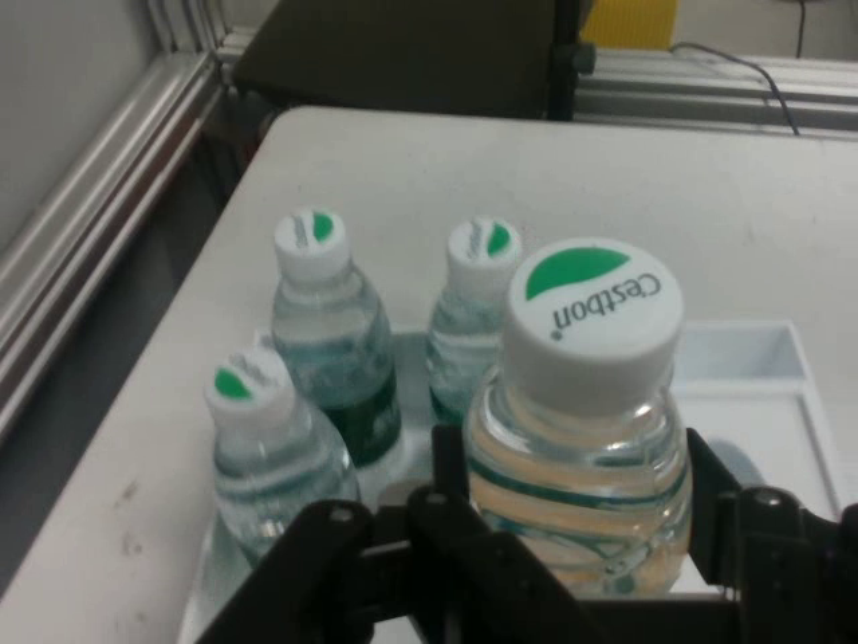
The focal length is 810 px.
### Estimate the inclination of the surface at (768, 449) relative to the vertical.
85 degrees

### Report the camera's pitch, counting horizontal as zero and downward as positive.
49 degrees

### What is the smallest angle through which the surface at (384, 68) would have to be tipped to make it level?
1 degree

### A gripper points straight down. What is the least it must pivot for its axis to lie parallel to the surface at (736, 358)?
12 degrees

